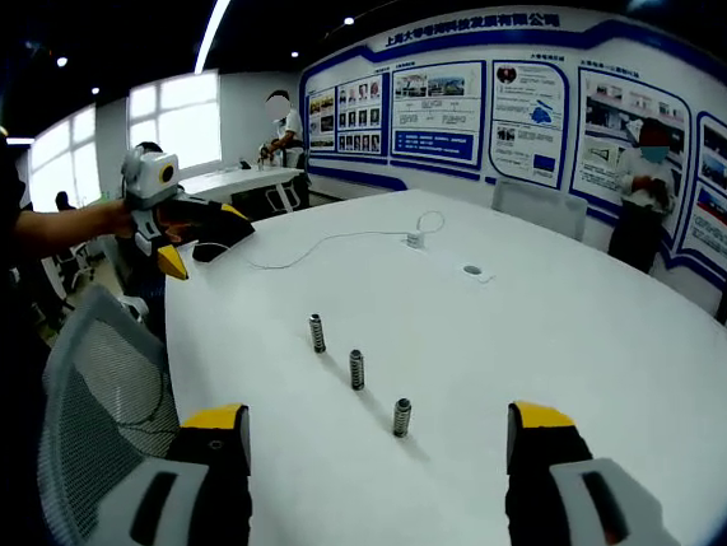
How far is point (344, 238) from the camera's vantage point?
2.387 feet

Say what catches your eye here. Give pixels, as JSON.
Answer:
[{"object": "mesh chair", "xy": [102, 387]}]

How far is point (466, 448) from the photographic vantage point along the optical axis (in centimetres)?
21.9

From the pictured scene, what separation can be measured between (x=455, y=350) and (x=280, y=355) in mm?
245

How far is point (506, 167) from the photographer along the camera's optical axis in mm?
1910

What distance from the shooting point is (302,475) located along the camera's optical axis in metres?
0.201

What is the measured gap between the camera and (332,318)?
1.392 ft

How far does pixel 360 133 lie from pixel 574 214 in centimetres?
302.3

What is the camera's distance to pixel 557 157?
1.510 meters

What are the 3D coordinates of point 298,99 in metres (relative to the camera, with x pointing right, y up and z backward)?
(-1.258, 3.235, -4.166)

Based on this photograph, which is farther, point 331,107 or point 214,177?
point 331,107

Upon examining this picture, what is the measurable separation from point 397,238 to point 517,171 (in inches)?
70.29

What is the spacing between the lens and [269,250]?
67.5 cm

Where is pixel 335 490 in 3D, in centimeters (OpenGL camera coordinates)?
(-3.0, -20.1, -18.8)

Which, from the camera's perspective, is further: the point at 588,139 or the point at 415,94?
the point at 415,94

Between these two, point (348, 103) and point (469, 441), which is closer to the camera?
point (469, 441)

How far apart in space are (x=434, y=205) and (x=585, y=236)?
1.475m

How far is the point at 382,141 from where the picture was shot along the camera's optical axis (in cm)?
297.4
